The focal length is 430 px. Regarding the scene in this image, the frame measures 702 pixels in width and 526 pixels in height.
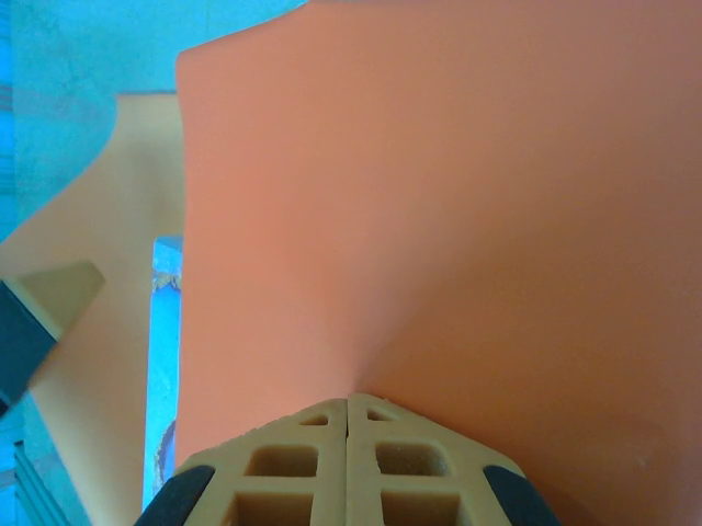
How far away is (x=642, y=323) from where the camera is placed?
0.067 m

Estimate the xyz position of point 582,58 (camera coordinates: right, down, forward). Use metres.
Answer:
(0.037, -0.032, 0.068)

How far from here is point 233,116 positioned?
0.114 metres

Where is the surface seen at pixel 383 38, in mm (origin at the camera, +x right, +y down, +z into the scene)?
(7, -46, 89)

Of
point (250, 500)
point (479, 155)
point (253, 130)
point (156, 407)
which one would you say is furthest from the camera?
point (156, 407)

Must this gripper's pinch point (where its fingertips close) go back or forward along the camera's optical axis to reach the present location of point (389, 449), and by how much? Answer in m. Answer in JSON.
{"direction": "back", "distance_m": 0.022}

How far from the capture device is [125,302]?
0.301 metres

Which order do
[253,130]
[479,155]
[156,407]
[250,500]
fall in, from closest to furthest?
[250,500], [479,155], [253,130], [156,407]

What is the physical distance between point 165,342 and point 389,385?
9.0 cm

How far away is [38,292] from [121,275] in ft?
0.359

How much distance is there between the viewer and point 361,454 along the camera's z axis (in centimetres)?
6.7

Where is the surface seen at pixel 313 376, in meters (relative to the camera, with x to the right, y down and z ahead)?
(-0.009, 0.028, 0.105)

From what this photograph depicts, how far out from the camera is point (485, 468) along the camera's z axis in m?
0.063

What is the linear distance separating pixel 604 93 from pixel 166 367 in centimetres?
14.5

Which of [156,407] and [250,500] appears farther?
[156,407]

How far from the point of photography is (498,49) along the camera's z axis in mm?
76

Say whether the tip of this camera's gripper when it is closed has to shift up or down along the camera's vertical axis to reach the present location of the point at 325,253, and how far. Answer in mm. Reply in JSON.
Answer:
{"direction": "up", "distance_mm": 35}

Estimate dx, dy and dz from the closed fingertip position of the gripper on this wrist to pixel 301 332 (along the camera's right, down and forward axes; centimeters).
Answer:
(-1.2, -1.6, 1.3)

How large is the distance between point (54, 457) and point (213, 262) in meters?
0.524

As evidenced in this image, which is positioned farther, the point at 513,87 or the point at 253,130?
the point at 253,130

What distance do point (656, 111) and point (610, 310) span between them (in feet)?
0.102

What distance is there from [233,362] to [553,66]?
4.13 inches

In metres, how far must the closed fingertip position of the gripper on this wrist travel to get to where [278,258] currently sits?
0.043

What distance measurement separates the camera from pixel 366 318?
0.312 ft

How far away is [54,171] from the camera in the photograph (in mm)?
431

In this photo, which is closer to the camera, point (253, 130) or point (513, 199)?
point (513, 199)

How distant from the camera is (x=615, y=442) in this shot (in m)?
0.070
